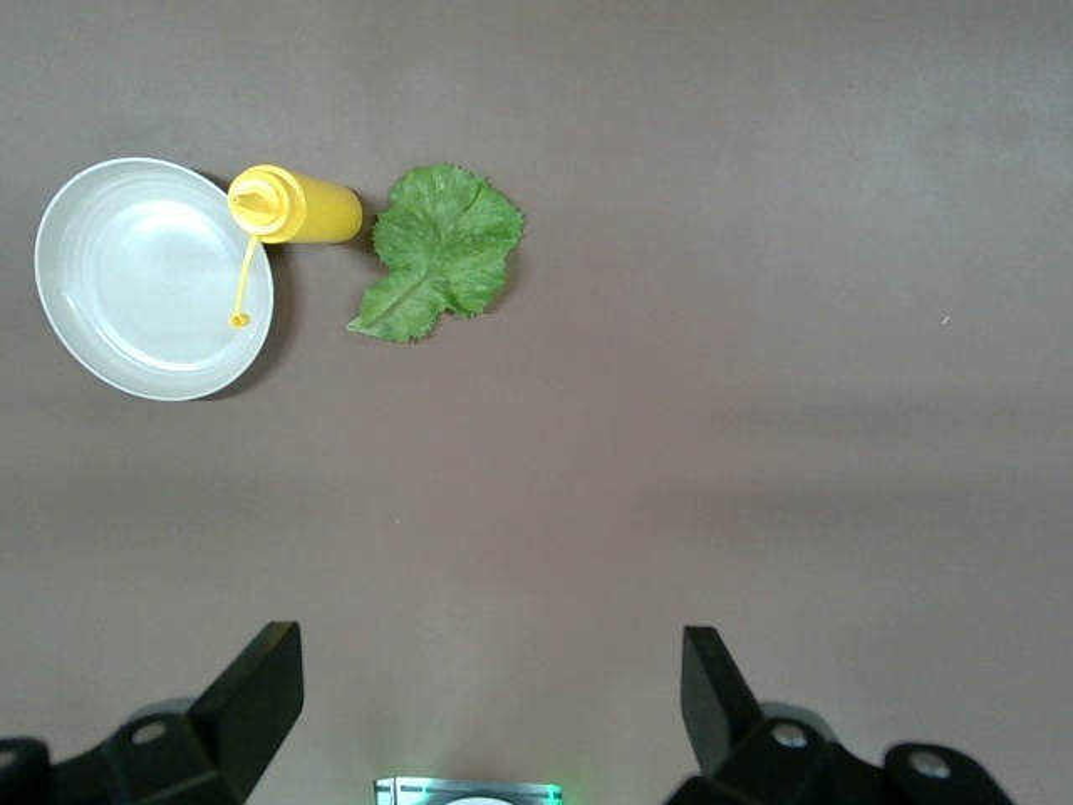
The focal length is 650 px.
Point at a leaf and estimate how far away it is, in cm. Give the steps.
Pixel: (448, 230)
Endpoints: (419, 337), (464, 170)
Apparent size = √((464 - 419)² + (337 - 170)²) = 173 px
True size ≈ 14.0 cm
Depth = focal length · true size / apparent size = 650 · 14.0 / 173 = 52.6 cm
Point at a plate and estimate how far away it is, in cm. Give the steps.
Pixel: (139, 250)
Endpoints: (77, 174), (226, 385)
Apparent size = √((226 - 77)² + (385 - 174)²) = 258 px
True size ≈ 20.1 cm
Depth = focal length · true size / apparent size = 650 · 20.1 / 258 = 50.6 cm
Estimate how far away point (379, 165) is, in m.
0.527
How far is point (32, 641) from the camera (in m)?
0.645
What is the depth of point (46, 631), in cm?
64.2
